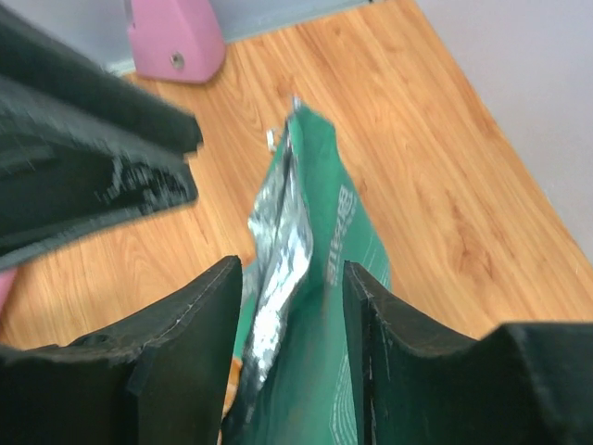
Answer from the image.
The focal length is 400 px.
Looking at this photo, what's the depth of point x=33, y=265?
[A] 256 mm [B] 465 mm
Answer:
[B]
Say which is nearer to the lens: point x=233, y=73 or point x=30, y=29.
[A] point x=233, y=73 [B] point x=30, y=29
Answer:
[B]
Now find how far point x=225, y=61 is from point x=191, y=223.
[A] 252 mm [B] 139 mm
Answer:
[A]
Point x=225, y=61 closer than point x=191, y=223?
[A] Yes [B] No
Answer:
[B]
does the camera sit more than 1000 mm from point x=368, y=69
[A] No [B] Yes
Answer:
[A]
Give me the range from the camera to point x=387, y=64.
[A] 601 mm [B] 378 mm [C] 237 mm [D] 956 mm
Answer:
[A]
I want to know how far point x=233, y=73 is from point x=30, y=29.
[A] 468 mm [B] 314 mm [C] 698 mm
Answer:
[A]
